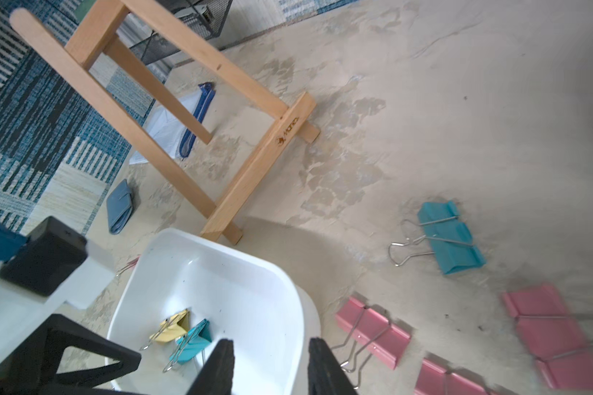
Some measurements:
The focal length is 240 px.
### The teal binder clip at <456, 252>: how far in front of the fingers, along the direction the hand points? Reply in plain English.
To be level with the teal binder clip at <456, 252>, the gripper must still advance 3.6 inches.

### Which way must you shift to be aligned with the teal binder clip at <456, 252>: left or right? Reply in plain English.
Relative to the end effector, the teal binder clip at <456, 252> falls on the right.

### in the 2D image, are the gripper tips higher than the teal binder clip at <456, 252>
No.

